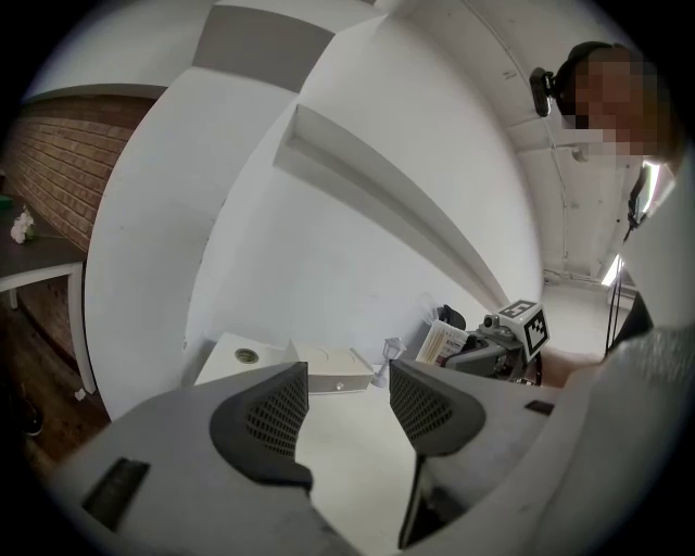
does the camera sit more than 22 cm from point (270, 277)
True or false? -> true
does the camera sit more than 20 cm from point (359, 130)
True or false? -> true
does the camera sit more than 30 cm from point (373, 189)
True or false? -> true
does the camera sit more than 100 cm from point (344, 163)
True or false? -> false
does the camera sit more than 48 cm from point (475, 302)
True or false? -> true
